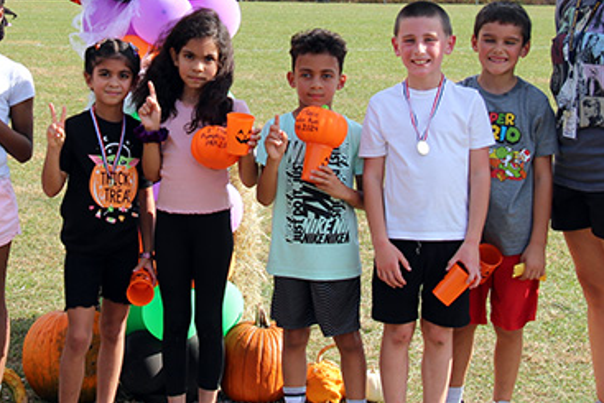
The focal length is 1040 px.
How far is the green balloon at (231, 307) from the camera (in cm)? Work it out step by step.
Opposite edges: (228, 281), (226, 332)
Physical size ≈ 22.5 cm
Apparent size = √((228 - 226)² + (332 - 281)²) = 51 px
Distance = focal length × physical size / apparent size = 1040 × 22.5 / 51 = 458.8 cm
